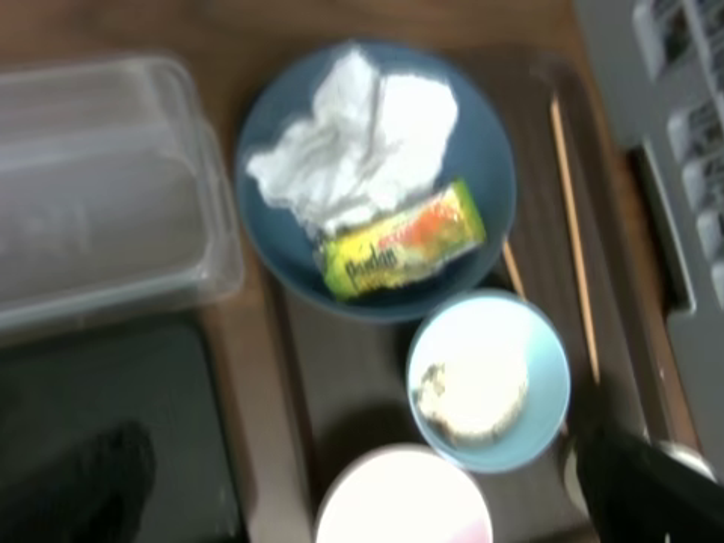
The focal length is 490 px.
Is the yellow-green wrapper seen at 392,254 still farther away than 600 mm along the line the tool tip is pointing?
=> No
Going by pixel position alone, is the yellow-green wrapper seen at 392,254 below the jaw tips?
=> No
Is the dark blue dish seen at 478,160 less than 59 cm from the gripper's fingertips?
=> Yes
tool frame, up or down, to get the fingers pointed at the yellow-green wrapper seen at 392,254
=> Down
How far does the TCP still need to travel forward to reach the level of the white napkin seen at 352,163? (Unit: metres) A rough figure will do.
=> 0.30 m
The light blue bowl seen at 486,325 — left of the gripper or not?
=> No
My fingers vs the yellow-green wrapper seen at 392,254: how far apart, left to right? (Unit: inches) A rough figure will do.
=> 1 in to the right
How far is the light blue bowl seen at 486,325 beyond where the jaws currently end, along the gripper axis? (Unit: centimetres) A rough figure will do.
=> 25 cm
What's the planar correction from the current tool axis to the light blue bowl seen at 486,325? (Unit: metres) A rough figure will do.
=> 0.09 m to the right, then 0.13 m down
